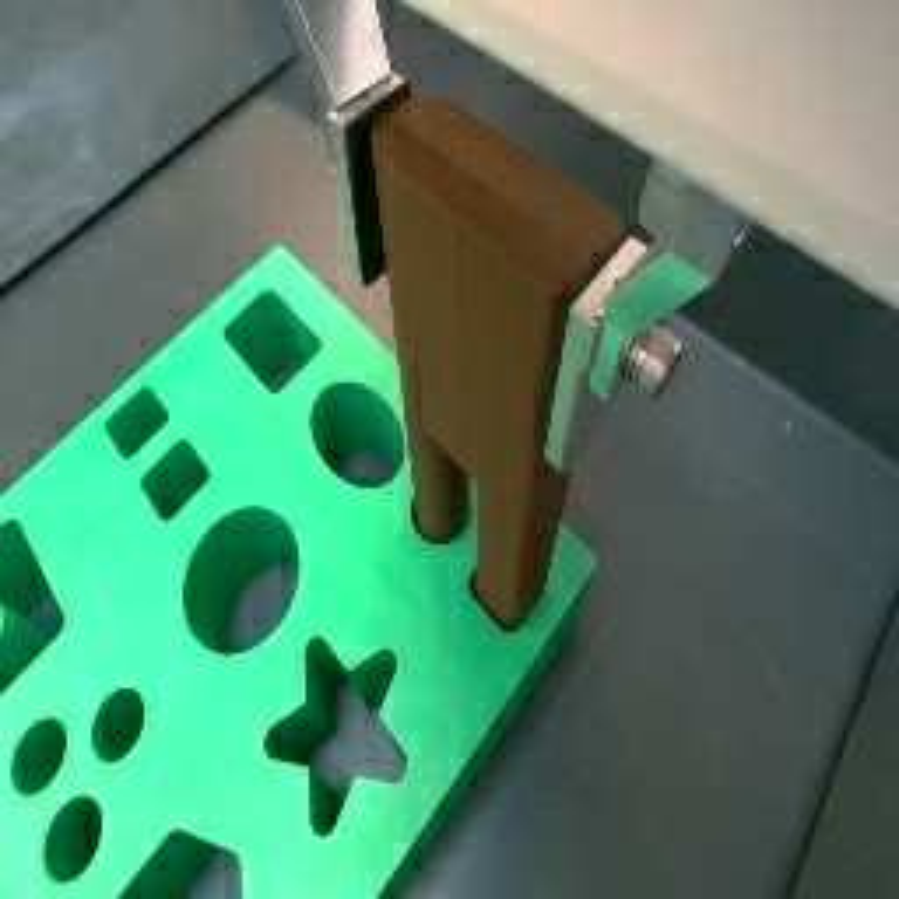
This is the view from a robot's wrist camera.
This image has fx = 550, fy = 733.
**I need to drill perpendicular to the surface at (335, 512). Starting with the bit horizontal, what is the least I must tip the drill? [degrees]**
90°.

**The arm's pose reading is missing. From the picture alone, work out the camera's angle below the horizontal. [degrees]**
58°.

